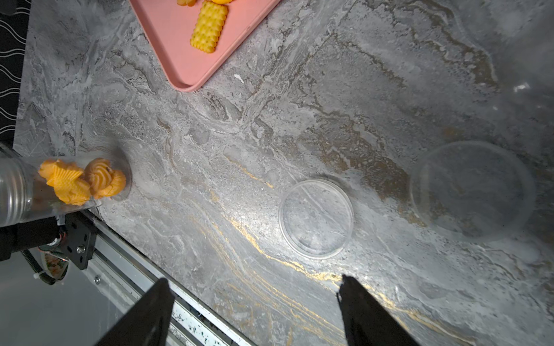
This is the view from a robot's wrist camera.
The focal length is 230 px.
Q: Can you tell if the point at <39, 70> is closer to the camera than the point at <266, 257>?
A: No.
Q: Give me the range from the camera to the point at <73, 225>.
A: Around 34.2 centimetres.
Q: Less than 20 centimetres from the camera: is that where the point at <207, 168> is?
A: No.
